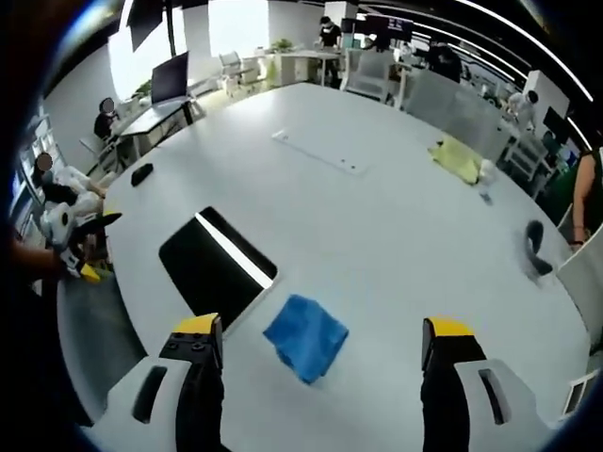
**At what distance from the camera does the spot at pixel (x=217, y=130) appear, in meters?**
Approximately 0.608 m.

**Find the distance between the spot at pixel (x=275, y=66) and the crumpled blue cleaning cloth near (x=306, y=336). (in meters)**
My estimate is 4.602 m.

**Determine the distance from the spot at pixel (x=217, y=130) to the spot at pixel (x=327, y=217). (in meters)**
approx 0.564 m

